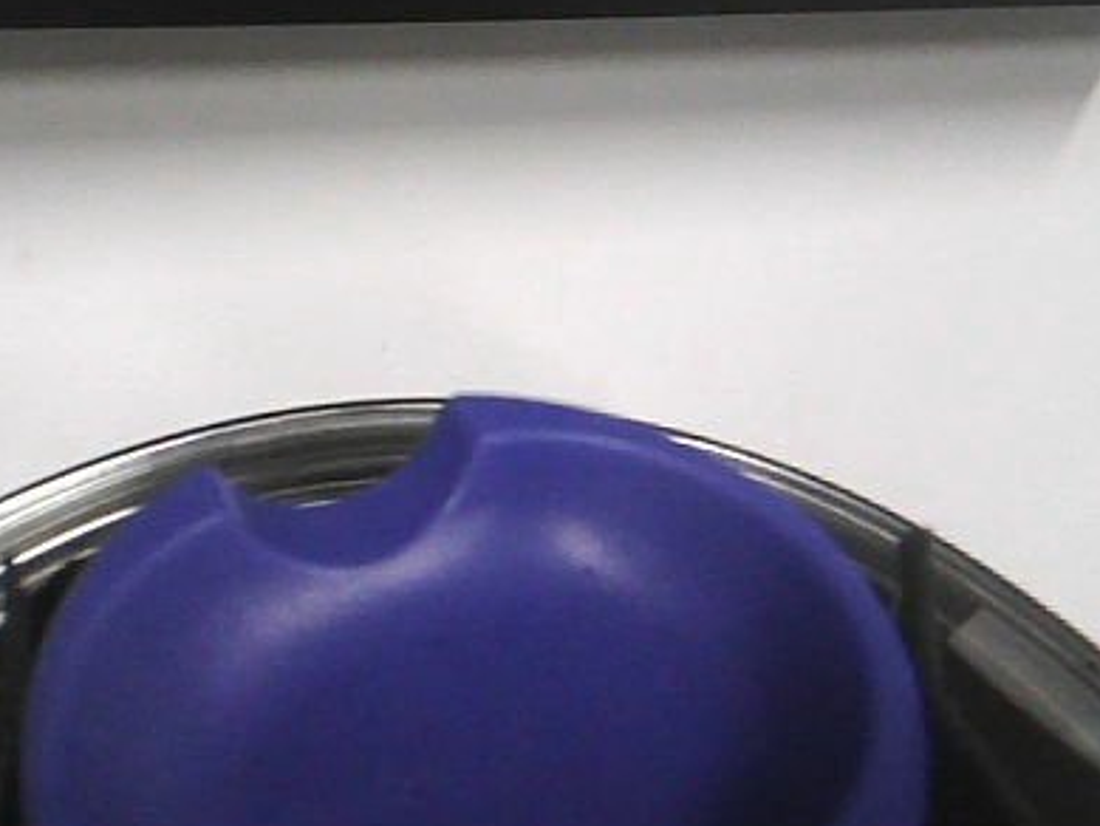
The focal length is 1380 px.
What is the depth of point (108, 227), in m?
0.389
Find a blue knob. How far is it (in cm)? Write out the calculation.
Position in the image: (544, 719)
Edges: (29, 700), (917, 700)
Span in pixels = 917 - 29 = 888 px
Actual span ≈ 5.3 cm
Depth = focal length × actual span / span in pixels = 1380 × 5.3 / 888 = 8.2 cm
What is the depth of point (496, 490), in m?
0.097
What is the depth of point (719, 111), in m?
0.445
